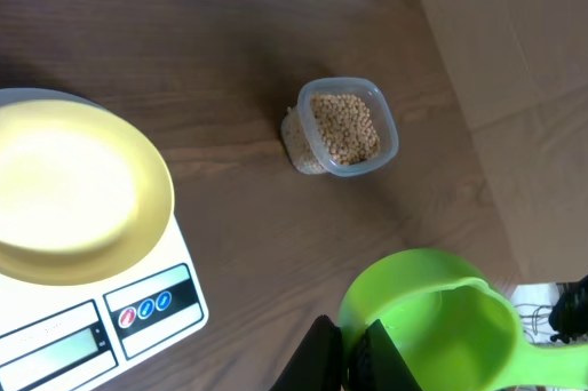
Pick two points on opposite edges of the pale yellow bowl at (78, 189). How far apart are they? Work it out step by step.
Actual size ≈ 11.6 cm
Edge pixels: (77, 103), (77, 284)
Size in pixels = 284 - 103 = 181 px
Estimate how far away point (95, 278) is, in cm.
23.2
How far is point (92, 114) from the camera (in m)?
0.248
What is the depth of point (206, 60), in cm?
41.5
